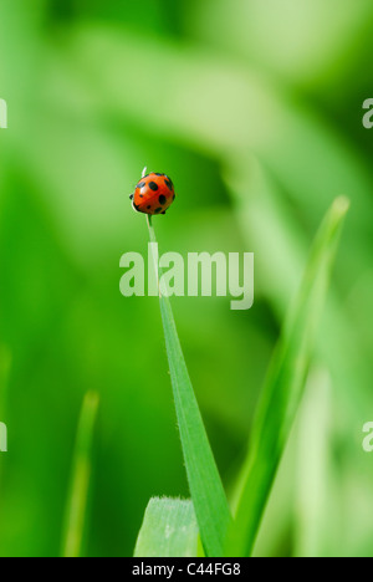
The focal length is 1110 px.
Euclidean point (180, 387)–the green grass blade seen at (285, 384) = 0.012 metres.
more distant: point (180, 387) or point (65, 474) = Point (65, 474).
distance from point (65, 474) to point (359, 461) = 0.050 metres.
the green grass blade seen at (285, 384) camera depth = 0.129 metres.
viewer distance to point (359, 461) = 0.176 metres.
